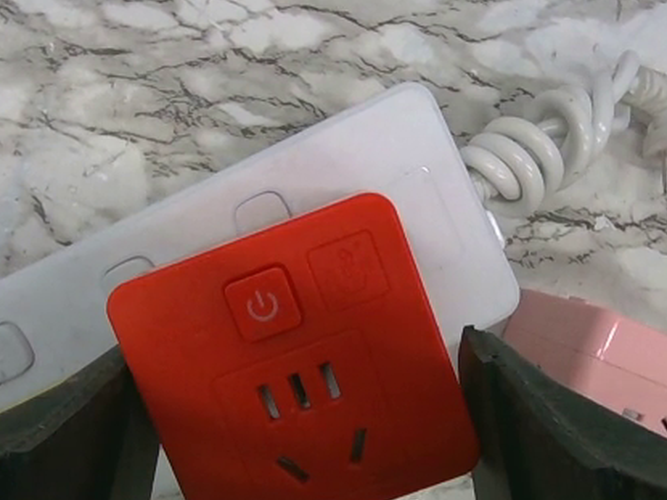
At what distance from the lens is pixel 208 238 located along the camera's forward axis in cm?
17.9

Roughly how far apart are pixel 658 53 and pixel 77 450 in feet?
0.851

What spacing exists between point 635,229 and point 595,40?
7.8 centimetres

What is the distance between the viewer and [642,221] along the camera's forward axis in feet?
0.849

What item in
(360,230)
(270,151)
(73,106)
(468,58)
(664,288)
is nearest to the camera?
(360,230)

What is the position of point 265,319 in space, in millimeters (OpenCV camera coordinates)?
(-13, 13, 120)

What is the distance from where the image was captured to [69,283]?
0.179 metres

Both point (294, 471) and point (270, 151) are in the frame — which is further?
point (270, 151)

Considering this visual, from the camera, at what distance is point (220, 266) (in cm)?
11.9

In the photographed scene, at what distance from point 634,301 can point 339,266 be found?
0.620ft

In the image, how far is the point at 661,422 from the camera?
20.0 cm

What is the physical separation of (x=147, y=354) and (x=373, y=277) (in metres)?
0.046

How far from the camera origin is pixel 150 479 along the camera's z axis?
13.0 cm

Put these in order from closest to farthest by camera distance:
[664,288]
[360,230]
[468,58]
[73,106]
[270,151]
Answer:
1. [360,230]
2. [270,151]
3. [73,106]
4. [468,58]
5. [664,288]

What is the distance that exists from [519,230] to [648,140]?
0.206ft

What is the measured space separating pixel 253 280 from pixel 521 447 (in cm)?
5.6

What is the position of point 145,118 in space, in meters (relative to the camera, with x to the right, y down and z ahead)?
(-0.066, -0.046, 0.223)

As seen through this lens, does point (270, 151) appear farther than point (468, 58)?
No

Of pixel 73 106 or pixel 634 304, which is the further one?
pixel 634 304

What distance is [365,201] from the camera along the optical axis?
4.68 inches

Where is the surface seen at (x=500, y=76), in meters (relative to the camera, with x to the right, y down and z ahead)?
(0.065, -0.067, 0.244)

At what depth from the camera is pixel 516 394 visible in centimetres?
10.5

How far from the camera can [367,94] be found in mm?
236
